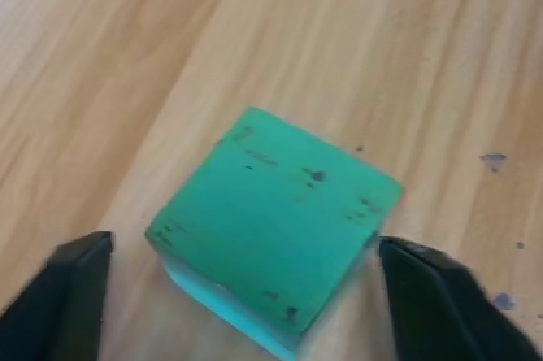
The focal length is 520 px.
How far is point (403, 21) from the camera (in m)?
0.172
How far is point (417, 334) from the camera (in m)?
0.104
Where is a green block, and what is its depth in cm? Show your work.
Position in the image: (274, 231)
Endpoints: (190, 175), (346, 275)
Size in pixels = √((346 - 190)² + (275 - 175)²) = 185 px
Real size ≈ 3.9 cm
Distance = focal length · real size / size in pixels = 520 · 3.9 / 185 = 11.0 cm
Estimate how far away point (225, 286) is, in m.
0.100
